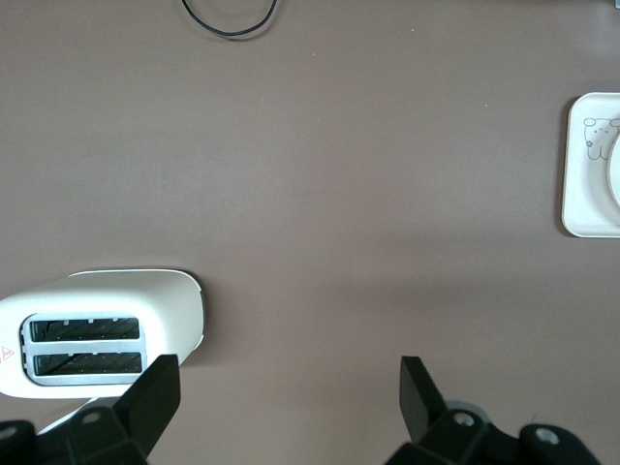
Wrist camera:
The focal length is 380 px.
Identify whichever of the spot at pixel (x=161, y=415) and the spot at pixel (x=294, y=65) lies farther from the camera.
spot at pixel (x=294, y=65)
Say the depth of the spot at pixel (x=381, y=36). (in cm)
56.8
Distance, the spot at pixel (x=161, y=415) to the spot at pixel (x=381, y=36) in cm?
59.2
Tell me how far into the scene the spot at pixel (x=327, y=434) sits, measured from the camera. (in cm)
61.2
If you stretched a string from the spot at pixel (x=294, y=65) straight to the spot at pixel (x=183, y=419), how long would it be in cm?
59.1
